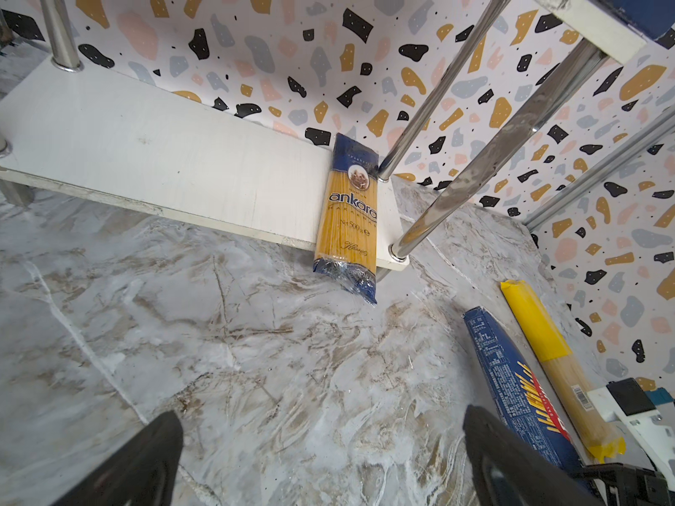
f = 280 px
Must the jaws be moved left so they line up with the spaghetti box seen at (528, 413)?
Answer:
No
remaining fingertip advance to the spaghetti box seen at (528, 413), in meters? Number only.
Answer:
0.171
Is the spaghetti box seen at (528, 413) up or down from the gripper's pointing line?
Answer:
down
